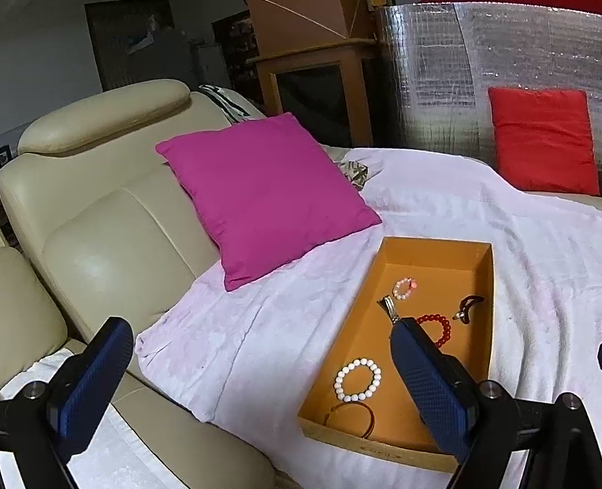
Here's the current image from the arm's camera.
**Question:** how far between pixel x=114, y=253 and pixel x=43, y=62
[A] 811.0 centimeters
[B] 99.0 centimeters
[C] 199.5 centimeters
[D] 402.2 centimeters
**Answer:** [D] 402.2 centimeters

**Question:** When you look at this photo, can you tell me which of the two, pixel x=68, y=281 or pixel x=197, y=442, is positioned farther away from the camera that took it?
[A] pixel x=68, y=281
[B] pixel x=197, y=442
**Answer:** [A] pixel x=68, y=281

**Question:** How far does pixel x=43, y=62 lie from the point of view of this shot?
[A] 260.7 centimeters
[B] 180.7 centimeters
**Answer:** [A] 260.7 centimeters

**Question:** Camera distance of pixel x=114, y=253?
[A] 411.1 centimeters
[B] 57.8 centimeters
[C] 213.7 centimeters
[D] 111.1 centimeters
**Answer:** [B] 57.8 centimeters

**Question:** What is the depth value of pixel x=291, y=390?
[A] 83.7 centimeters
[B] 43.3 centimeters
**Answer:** [B] 43.3 centimeters

